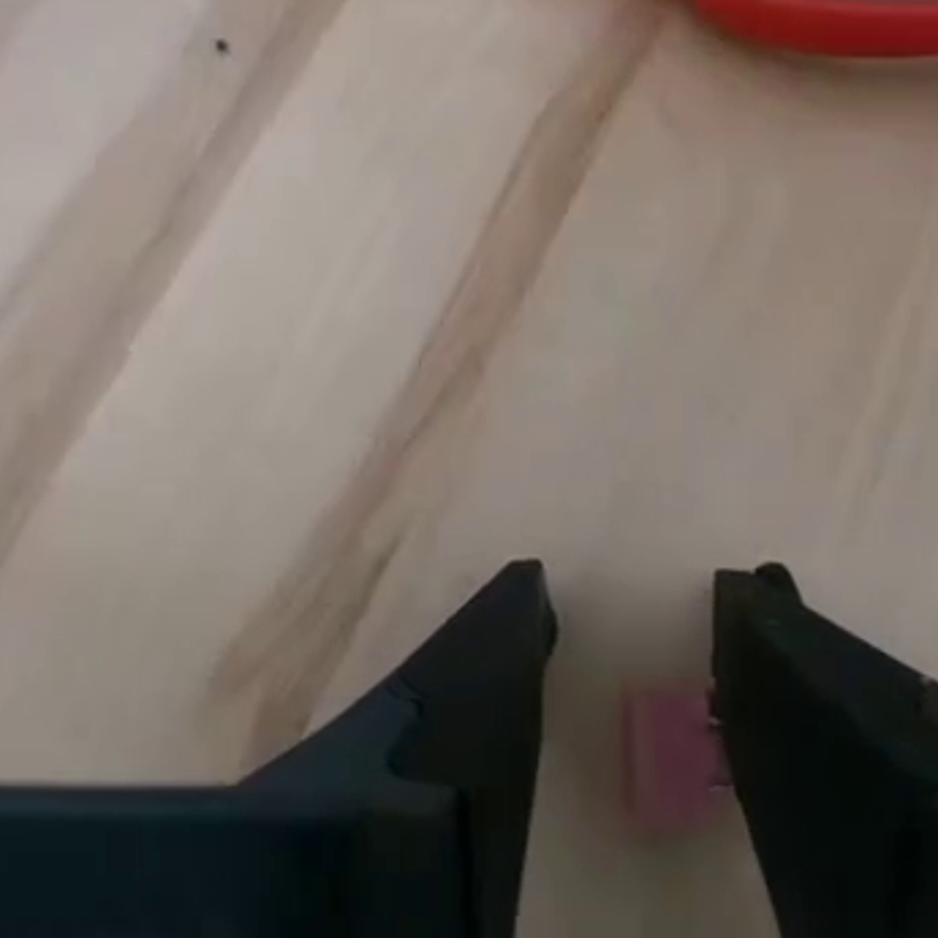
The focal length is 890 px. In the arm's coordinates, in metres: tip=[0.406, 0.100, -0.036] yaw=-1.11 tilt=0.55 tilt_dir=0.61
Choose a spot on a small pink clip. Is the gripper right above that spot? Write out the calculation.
Small pink clip: pixel (667, 759)
Spot straight below the gripper: (618, 605)
Gap right in the image ≈ 0.005 m
Gap up in the image ≈ -0.015 m
Image right, in the arm's axes = (cos(yaw), sin(yaw)) = (cos(-1.11), sin(-1.11)) = (0.445, -0.896)
Image up, in the arm's axes = (-sin(yaw), cos(yaw)) = (0.896, 0.445)
Move = gap right * image right + gap up * image up = 0.005 * (0.445, -0.896) + (-0.015) * (0.896, 0.445) = (-0.011, -0.011) m
Goal = tip + move = (0.406, 0.100) + (-0.011, -0.011) = (0.395, 0.089) m
Distance to move = sqrt((-0.011)^2 + (-0.011)^2) = 0.016 m
Lined up (within 0.02 m)? 0.016 < 0.02, so yes
